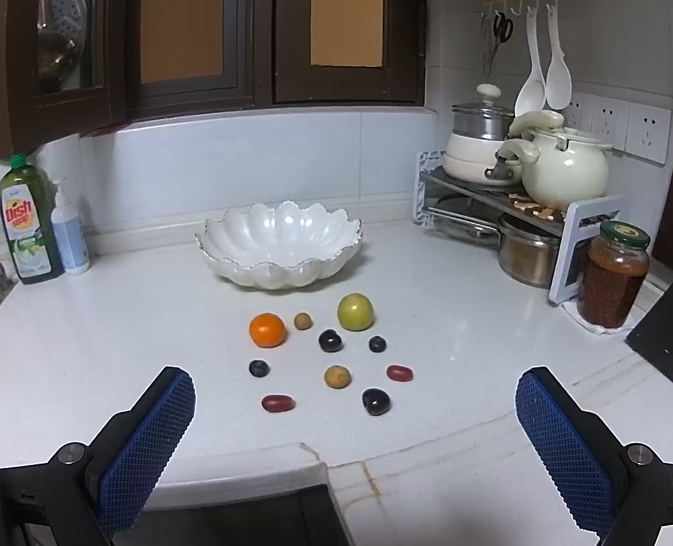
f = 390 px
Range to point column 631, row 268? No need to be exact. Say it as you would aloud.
four hundred thirty-five millimetres

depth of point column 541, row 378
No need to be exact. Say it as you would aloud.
ninety-seven millimetres

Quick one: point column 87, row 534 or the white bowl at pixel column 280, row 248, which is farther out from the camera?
the white bowl at pixel column 280, row 248

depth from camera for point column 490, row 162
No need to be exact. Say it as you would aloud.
six hundred fifty-eight millimetres

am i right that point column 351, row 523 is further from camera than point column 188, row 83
no

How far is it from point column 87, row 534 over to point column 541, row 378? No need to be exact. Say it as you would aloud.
one hundred fourteen millimetres

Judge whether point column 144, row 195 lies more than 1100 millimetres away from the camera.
no

